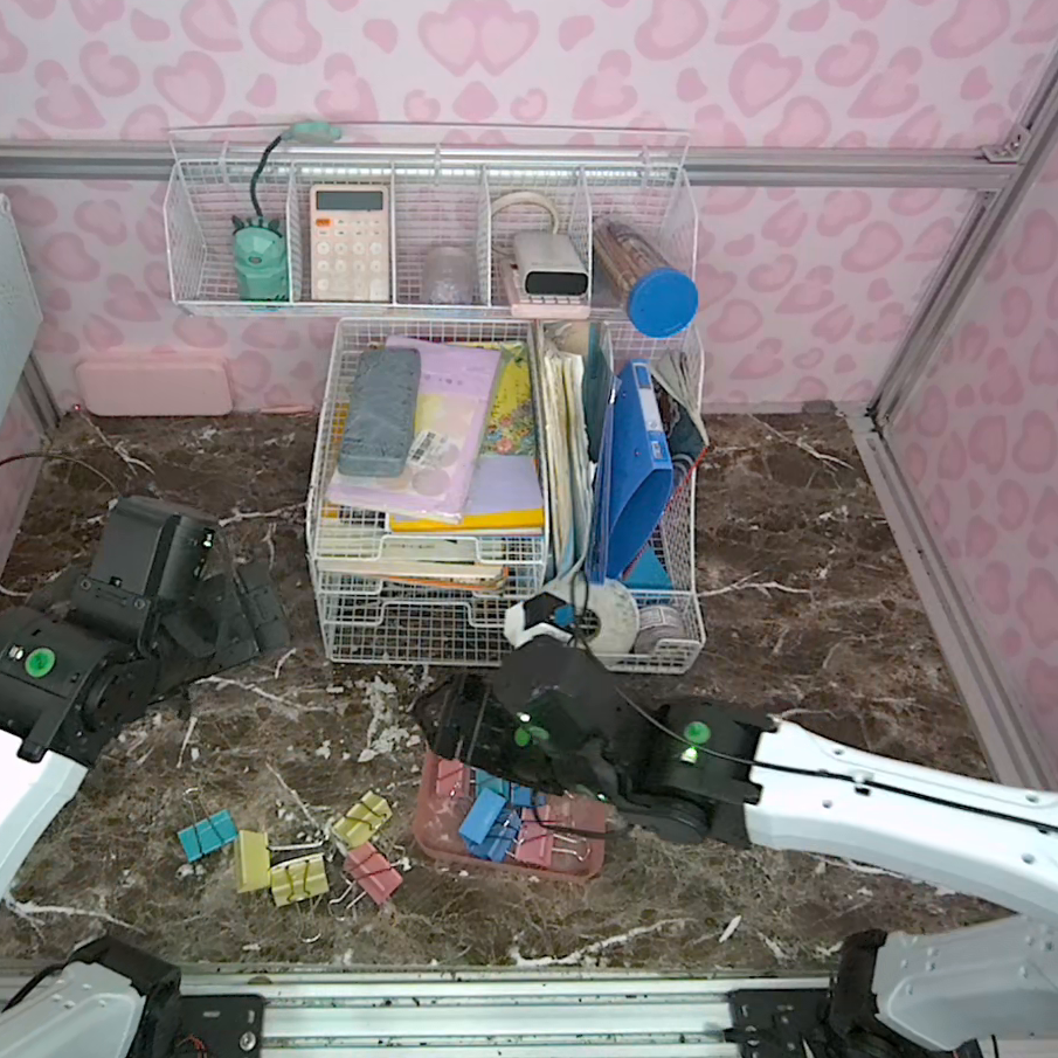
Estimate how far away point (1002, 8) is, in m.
0.866
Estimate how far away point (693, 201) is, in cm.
99.9
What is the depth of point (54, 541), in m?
1.100
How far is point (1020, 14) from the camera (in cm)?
87.2
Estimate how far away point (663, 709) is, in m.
0.592
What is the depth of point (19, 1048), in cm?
52.8
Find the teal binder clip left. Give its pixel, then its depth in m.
(208, 837), 0.850 m
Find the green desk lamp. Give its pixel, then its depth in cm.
(260, 244), 92.7 cm
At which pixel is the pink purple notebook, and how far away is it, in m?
(458, 382), 0.953 m
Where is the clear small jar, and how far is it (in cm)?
(448, 274), 96.9 cm
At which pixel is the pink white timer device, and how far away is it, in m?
(552, 283), 0.906 m
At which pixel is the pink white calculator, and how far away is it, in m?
(348, 223), 0.961 m
